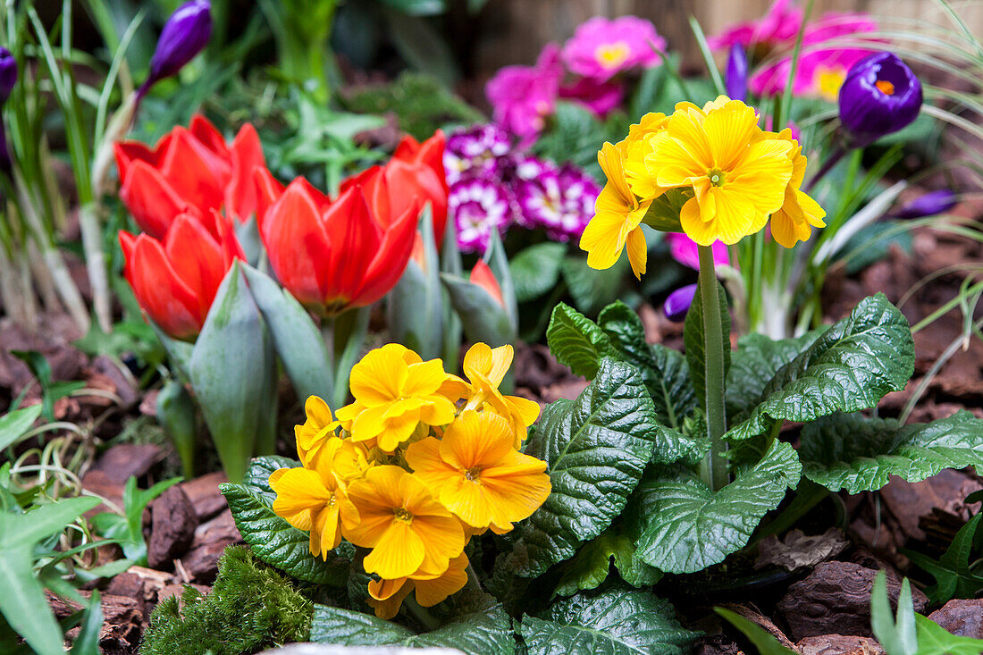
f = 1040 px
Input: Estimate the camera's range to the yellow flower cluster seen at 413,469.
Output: Approx. 14.1 inches.
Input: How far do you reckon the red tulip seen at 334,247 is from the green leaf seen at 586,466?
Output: Approx. 5.7 inches.
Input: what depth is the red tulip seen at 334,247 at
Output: Approx. 17.4 inches.
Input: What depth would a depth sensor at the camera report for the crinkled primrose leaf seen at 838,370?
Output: Approx. 15.4 inches.
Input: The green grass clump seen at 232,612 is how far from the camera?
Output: Approx. 15.0 inches.
